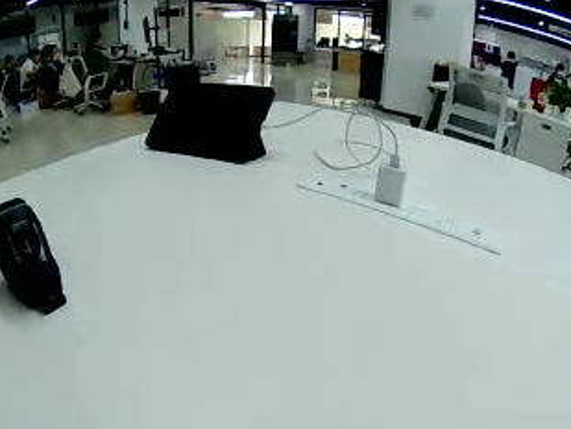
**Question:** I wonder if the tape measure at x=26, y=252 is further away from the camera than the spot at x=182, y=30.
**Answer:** no

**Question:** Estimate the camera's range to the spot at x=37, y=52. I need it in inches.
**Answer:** 186 inches

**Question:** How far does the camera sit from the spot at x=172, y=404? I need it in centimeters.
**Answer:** 22 centimeters

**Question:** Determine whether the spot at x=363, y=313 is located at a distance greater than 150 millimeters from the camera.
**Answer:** yes

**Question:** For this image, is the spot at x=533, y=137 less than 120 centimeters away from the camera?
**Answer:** no

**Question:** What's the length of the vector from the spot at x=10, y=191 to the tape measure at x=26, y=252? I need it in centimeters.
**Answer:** 36 centimeters

